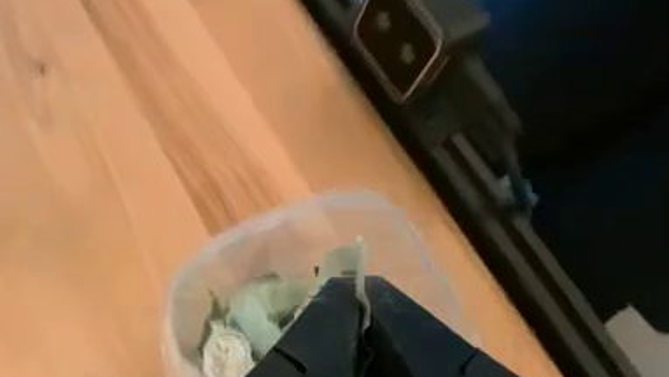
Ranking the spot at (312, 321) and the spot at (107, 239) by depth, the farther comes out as the spot at (107, 239).
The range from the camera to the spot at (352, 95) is 27.1 centimetres.
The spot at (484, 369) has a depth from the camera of 7.1 centimetres.
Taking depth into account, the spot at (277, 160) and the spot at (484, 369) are 18.6 centimetres apart.
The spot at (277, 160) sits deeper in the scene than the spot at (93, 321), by 4.5 centimetres.
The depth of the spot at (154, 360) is 20.2 centimetres.
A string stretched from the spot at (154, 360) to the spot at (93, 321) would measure 2.7 centimetres.
